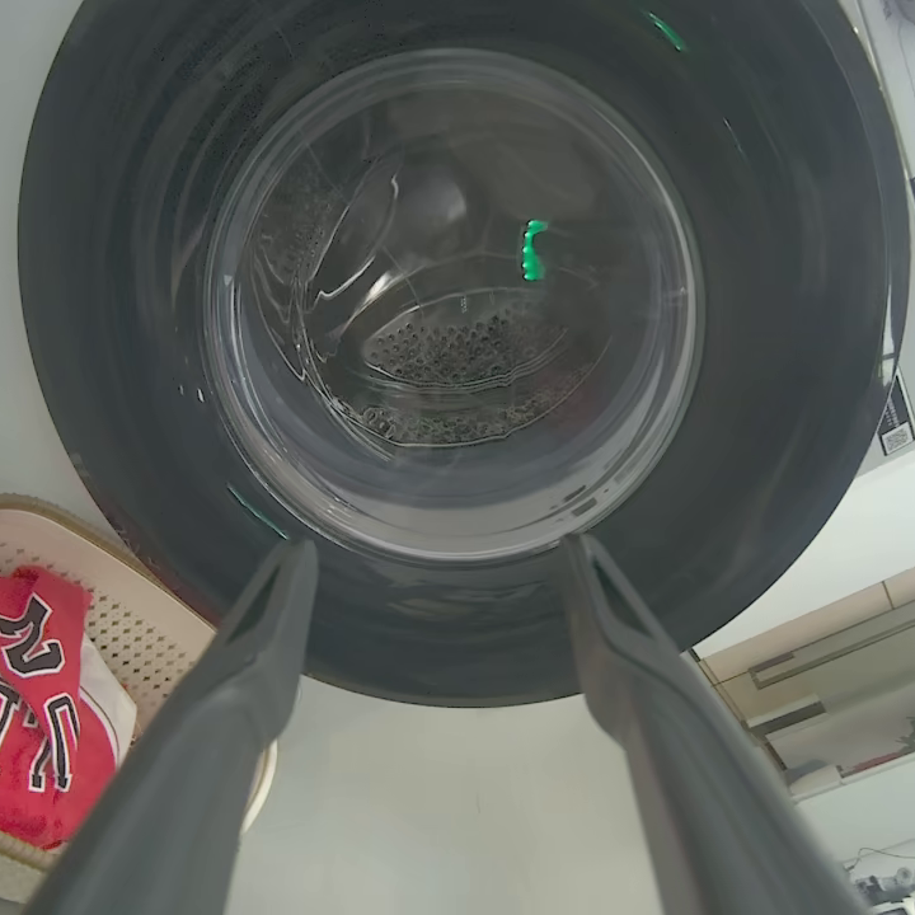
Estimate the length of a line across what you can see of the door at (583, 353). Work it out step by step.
Actual size ≈ 46.9 cm
Edges: (31, 353), (883, 353)
Size in pixels = 883 − 31 = 852 px
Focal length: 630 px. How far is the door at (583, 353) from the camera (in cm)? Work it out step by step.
Depth = focal length × actual size ÷ size in pixels = 630 × 46.9 ÷ 852 = 34.7 cm
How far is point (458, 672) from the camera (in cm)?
39.8
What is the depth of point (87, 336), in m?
0.36
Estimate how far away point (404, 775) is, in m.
0.84
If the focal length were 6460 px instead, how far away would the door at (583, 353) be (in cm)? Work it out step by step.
Depth = focal length × actual size ÷ size in pixels = 6460 × 46.9 ÷ 852 = 355.6 cm
